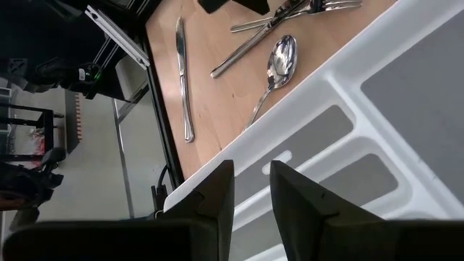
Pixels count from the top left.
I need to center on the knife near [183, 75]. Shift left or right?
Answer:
Left
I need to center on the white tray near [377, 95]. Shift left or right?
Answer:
Right
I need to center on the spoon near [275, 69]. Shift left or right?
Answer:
Right
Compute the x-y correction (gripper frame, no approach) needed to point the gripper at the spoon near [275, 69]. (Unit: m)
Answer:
Right 0.041 metres and up 0.026 metres
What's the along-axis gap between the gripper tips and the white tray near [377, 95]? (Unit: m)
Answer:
Approximately 0.115 metres
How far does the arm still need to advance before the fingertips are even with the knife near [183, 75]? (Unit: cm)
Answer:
Approximately 31.2 centimetres
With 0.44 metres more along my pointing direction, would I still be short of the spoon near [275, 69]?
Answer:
Nope
